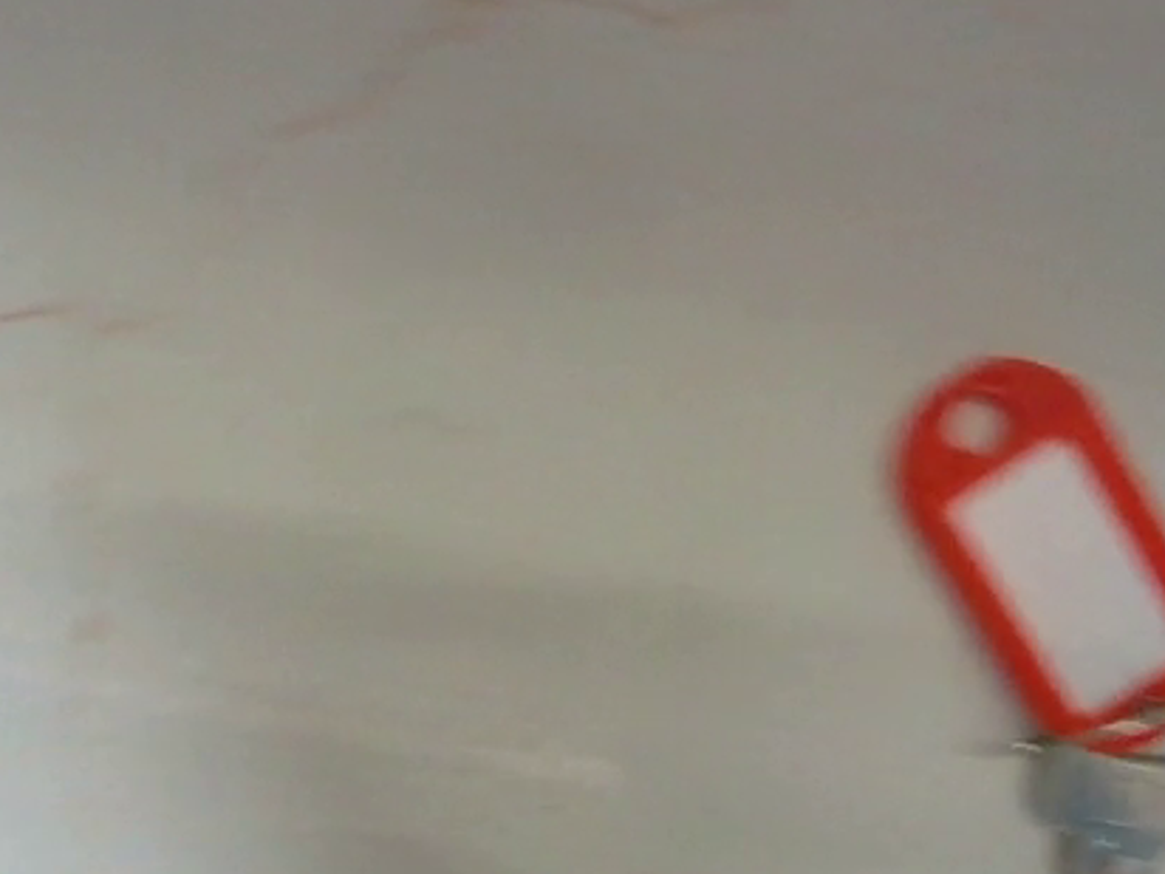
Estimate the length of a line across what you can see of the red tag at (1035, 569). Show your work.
True span ≈ 2.3 cm
Endpoints: (970, 610), (1150, 498)
Span in pixels = sqrt((1150 - 970)^2 + (610 - 498)^2) = 212 px
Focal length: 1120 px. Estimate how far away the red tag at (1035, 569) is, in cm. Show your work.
Depth = focal length * true span / span in pixels = 1120 * 2.3 / 212 = 12.2 cm
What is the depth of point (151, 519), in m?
0.121
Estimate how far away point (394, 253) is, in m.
0.113
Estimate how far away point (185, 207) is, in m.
0.111
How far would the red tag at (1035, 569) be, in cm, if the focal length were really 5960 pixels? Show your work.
Depth = focal length * true span / span in pixels = 5960 * 2.3 / 212 = 64.7 cm
